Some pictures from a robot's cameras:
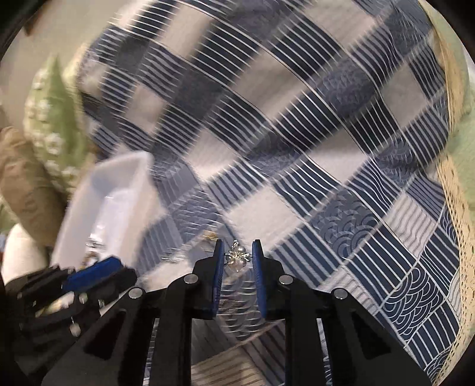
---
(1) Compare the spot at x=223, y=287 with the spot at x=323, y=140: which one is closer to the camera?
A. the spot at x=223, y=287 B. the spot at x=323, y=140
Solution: A. the spot at x=223, y=287
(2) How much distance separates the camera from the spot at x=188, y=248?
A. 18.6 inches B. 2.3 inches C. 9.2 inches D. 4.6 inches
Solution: C. 9.2 inches
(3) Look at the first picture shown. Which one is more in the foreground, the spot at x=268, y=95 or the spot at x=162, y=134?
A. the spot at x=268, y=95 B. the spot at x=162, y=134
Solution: A. the spot at x=268, y=95
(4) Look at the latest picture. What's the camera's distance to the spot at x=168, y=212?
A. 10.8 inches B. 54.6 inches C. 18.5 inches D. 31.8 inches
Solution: A. 10.8 inches
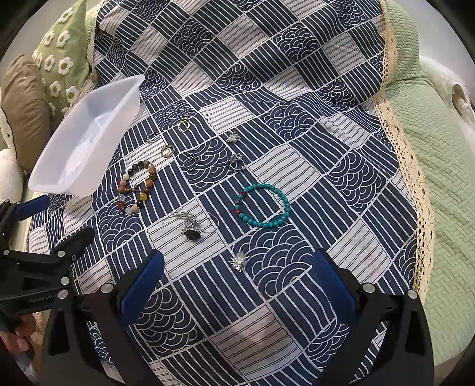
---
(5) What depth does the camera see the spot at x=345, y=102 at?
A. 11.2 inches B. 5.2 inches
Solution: A. 11.2 inches
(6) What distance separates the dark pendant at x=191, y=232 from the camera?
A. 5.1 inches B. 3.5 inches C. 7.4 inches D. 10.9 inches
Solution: C. 7.4 inches
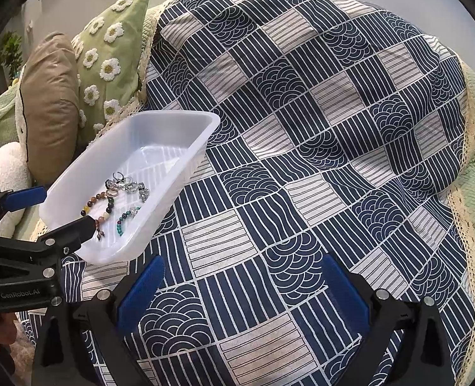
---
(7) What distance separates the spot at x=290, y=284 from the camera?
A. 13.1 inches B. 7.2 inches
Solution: B. 7.2 inches
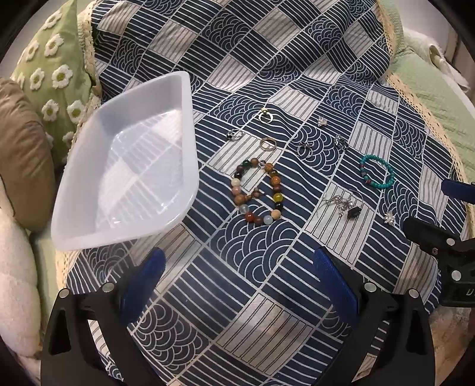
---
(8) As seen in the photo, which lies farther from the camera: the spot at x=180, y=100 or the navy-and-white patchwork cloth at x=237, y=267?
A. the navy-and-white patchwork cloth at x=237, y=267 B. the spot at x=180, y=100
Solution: B. the spot at x=180, y=100
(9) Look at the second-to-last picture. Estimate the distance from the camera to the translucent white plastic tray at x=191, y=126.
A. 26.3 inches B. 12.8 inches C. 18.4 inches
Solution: B. 12.8 inches
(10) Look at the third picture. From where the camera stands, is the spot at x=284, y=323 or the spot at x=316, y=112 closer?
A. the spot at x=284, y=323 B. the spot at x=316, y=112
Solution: A. the spot at x=284, y=323
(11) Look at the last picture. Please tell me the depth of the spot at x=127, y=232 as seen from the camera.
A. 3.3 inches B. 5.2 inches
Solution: B. 5.2 inches
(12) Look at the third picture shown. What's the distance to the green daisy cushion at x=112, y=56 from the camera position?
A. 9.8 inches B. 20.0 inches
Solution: A. 9.8 inches
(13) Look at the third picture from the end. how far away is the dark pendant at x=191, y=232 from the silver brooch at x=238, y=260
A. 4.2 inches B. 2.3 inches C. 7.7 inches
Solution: B. 2.3 inches
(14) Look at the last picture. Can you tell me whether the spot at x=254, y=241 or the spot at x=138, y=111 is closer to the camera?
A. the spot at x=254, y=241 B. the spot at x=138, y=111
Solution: A. the spot at x=254, y=241
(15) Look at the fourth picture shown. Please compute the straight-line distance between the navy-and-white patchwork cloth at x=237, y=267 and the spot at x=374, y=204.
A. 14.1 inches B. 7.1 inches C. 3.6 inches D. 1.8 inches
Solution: B. 7.1 inches
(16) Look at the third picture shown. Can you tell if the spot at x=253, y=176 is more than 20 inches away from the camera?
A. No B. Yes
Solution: A. No
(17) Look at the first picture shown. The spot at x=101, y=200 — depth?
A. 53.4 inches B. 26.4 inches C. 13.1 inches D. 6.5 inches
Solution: C. 13.1 inches
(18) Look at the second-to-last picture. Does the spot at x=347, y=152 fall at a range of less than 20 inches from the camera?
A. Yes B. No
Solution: A. Yes
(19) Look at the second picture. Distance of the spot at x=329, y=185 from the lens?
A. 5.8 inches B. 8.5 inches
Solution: B. 8.5 inches
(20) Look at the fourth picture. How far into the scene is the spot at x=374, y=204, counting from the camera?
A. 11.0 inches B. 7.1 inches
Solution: B. 7.1 inches
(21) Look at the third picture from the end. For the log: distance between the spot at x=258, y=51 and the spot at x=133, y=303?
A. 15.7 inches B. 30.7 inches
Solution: A. 15.7 inches
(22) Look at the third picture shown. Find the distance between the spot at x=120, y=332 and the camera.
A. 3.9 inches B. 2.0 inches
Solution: B. 2.0 inches
